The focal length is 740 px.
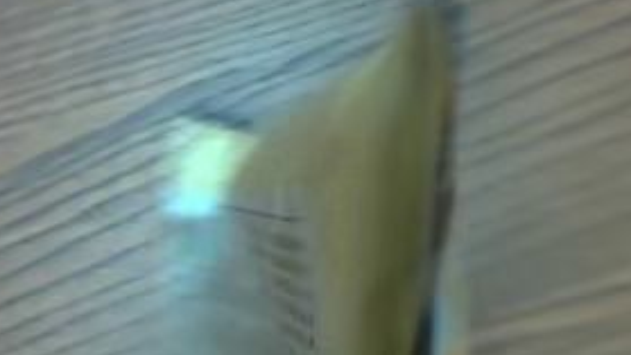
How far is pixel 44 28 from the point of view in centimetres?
28.6

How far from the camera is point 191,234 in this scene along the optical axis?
0.285 meters

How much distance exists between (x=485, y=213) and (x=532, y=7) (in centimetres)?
8.2

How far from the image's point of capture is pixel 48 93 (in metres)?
0.285

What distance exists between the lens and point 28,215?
0.284 m

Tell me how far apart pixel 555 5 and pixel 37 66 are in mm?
198

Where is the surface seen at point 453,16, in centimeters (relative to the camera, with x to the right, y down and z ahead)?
(5.4, -6.1, 28.9)

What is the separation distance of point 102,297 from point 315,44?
0.416ft

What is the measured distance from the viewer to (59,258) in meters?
0.284

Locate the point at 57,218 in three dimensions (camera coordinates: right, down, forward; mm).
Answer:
(-98, 16, 284)

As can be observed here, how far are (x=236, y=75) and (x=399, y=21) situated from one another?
0.215ft

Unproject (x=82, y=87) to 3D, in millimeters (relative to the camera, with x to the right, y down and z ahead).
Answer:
(-87, -33, 285)

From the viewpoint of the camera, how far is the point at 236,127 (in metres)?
0.286

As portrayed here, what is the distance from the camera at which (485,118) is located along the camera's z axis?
0.289 m

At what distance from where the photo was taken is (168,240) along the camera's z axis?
285 mm

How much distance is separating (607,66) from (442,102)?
6.8 cm

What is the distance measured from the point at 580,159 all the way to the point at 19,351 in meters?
0.232

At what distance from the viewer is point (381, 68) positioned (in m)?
0.286
